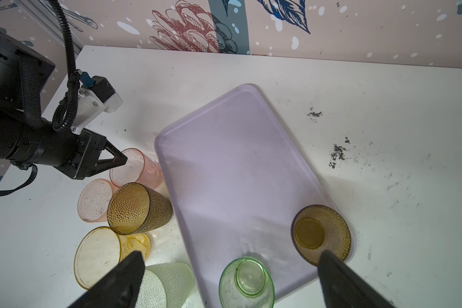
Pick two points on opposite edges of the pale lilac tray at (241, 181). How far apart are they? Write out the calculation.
Actual size: about 28.0 cm
Edges: (178, 221), (313, 173)
Size in the image = sqrt((313 - 178)^2 + (221 - 173)^2) = 143 px
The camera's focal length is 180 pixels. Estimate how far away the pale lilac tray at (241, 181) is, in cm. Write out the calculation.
Distance from the camera = focal length * actual size / size in the image = 180 * 28.0 / 143 = 35.2 cm
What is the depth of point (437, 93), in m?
0.347
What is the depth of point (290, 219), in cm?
32.4
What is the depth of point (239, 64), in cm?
46.4
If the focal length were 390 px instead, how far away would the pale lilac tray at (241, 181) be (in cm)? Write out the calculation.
Distance from the camera = focal length * actual size / size in the image = 390 * 28.0 / 143 = 76.4 cm
